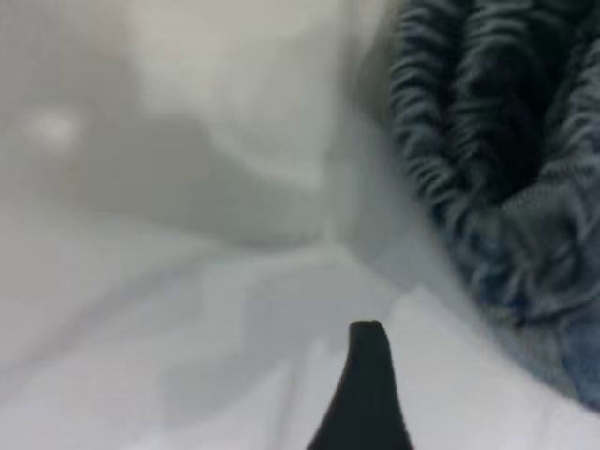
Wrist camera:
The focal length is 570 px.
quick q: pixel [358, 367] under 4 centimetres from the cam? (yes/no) No
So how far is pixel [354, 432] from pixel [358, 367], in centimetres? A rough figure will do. Approximately 2 centimetres
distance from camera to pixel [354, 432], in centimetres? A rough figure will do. Approximately 8 centimetres
